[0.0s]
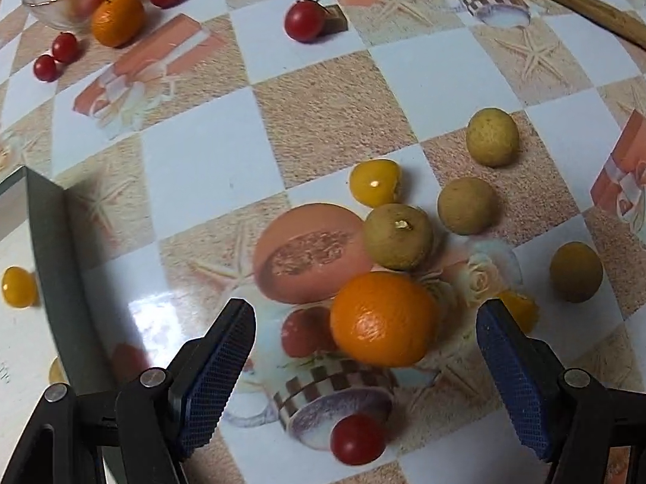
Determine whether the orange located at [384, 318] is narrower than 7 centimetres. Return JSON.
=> {"value": true}
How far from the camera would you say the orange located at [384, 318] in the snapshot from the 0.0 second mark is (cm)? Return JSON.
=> {"value_cm": 11.4}
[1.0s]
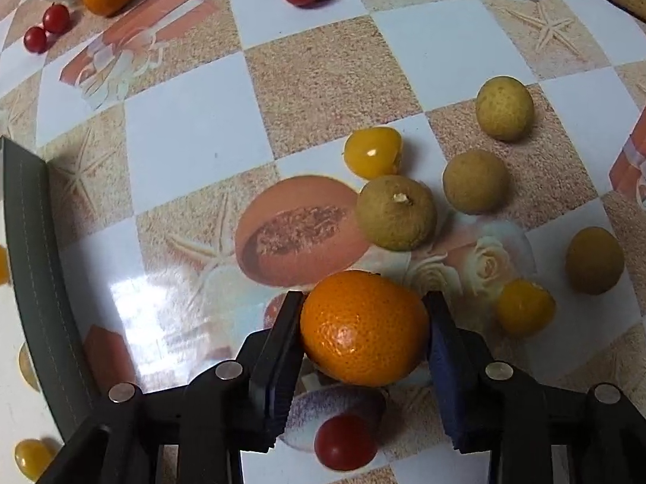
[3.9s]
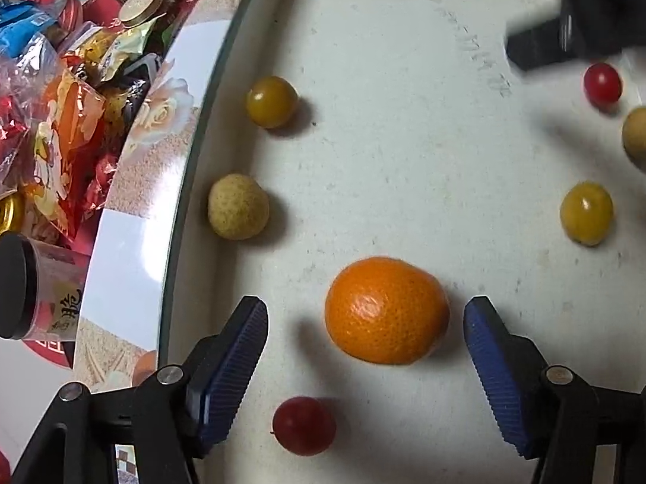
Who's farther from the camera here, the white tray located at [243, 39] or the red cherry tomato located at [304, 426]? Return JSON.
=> {"value": "white tray"}
